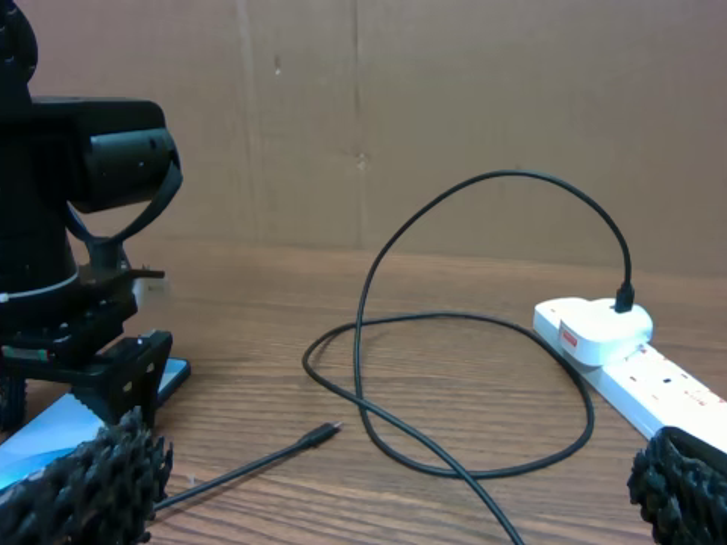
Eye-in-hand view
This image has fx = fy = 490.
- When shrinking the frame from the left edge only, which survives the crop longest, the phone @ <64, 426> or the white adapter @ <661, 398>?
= the white adapter
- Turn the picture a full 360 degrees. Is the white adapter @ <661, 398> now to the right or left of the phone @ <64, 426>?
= right
